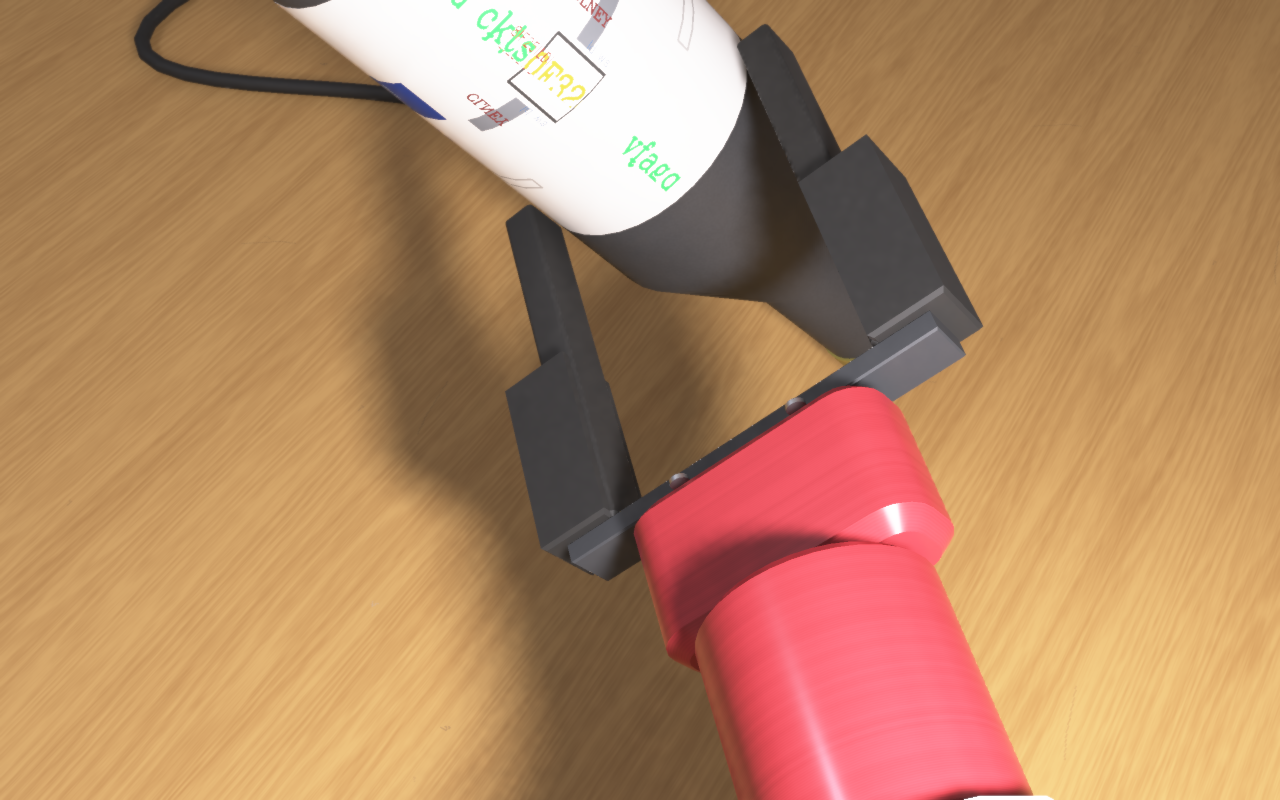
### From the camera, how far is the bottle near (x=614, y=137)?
approximately 38.4 centimetres

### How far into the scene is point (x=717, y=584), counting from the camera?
approximately 32.4 centimetres

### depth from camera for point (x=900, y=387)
approximately 33.9 centimetres

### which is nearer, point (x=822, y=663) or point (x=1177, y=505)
point (x=822, y=663)

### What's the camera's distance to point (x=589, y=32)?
approximately 36.3 centimetres

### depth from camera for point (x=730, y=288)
approximately 44.8 centimetres

